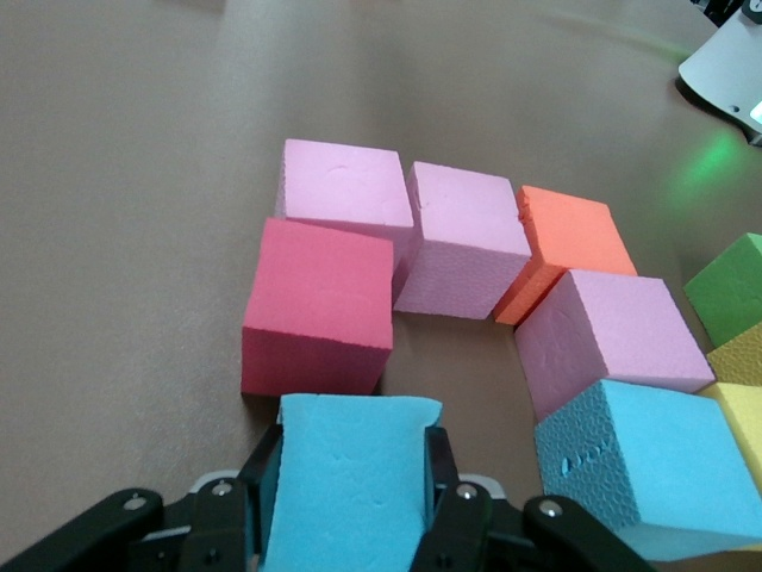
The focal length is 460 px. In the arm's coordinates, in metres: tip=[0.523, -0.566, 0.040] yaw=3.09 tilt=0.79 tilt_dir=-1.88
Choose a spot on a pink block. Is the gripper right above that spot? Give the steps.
Pink block: pixel (318, 310)
Going straight down, the gripper lands at: (355, 465)
Error right in the picture ≈ -0.019 m
Error up in the picture ≈ 0.055 m
Picture right, in the arm's axes = (cos(yaw), sin(yaw)) = (cos(3.09), sin(3.09)) = (-0.999, 0.052)
Picture up, in the arm's axes = (-sin(yaw), cos(yaw)) = (-0.052, -0.999)
Move = error right × picture right + error up × picture up = -0.019 × (-0.999, 0.052) + 0.055 × (-0.052, -0.999) = (0.016, -0.056) m
New position = tip + move = (0.523, -0.566) + (0.016, -0.056) = (0.539, -0.622) m
Distance to move = √(0.016² + (-0.056)²) = 0.058 m
Lined up (within 0.02 m)? 0.058 ≥ 0.02, so no
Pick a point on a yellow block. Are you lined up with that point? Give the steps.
Yellow block: pixel (736, 360)
Going straight down, the gripper lands at: (355, 465)
Error right in the picture ≈ 0.254 m
Error up in the picture ≈ 0.091 m
Picture right, in the arm's axes = (cos(yaw), sin(yaw)) = (cos(3.09), sin(3.09)) = (-0.999, 0.052)
Picture up, in the arm's axes = (-sin(yaw), cos(yaw)) = (-0.052, -0.999)
Move = error right × picture right + error up × picture up = 0.254 × (-0.999, 0.052) + 0.091 × (-0.052, -0.999) = (-0.258, -0.078) m
New position = tip + move = (0.523, -0.566) + (-0.258, -0.078) = (0.265, -0.644) m
Distance to move = √((-0.258)² + (-0.078)²) = 0.270 m
Lined up (within 0.02 m)? 0.270 ≥ 0.02, so no
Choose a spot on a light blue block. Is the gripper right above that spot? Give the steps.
Light blue block: pixel (649, 458)
Going straight down, the gripper lands at: (355, 465)
Error right in the picture ≈ 0.117 m
Error up in the picture ≈ 0.006 m
Picture right, in the arm's axes = (cos(yaw), sin(yaw)) = (cos(3.09), sin(3.09)) = (-0.999, 0.052)
Picture up, in the arm's axes = (-sin(yaw), cos(yaw)) = (-0.052, -0.999)
Move = error right × picture right + error up × picture up = 0.117 × (-0.999, 0.052) + 0.006 × (-0.052, -0.999) = (-0.117, 0.000) m
New position = tip + move = (0.523, -0.566) + (-0.117, 0.000) = (0.406, -0.566) m
Distance to move = √((-0.117)² + 0.000²) = 0.117 m
Lined up (within 0.02 m)? 0.117 ≥ 0.02, so no
